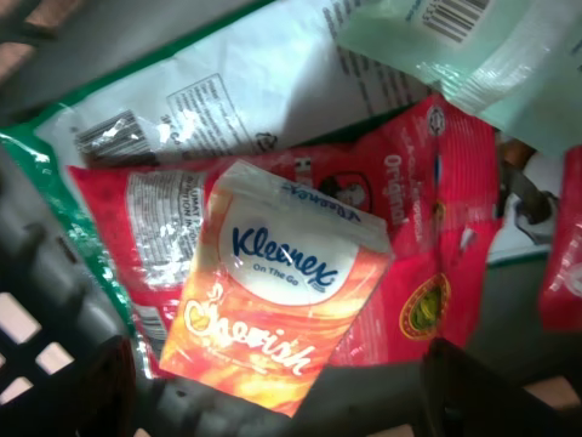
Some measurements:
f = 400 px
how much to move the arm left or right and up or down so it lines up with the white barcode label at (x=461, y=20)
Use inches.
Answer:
right 2.1, then up 2.9
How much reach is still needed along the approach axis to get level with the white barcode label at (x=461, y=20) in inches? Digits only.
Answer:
2.1
